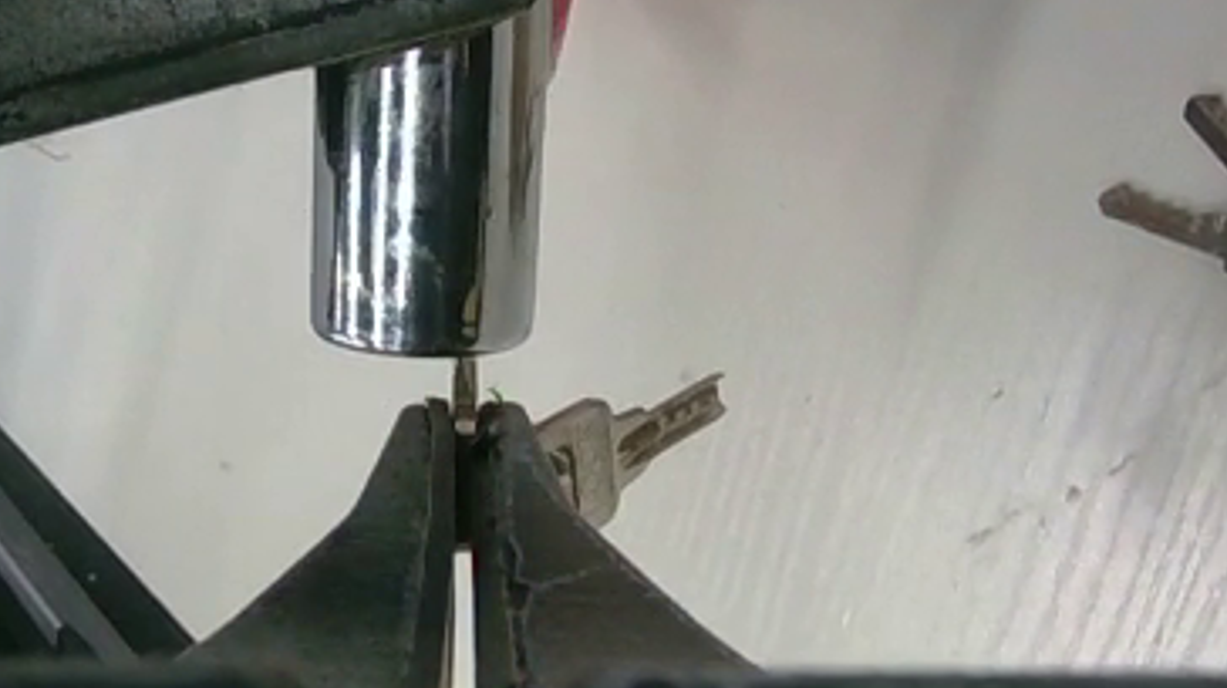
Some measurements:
### Hey, how would you shift the chrome cylinder @ column 429, row 136 so it ends up where the key @ column 601, row 450 is? Use the camera's left/right, up/down and forward/back.
Right 20 millimetres, down 35 millimetres, forward 33 millimetres.

### Is the chrome cylinder @ column 429, row 136 narrow enough for a 50 millimetres grip? (yes/no)
Yes.

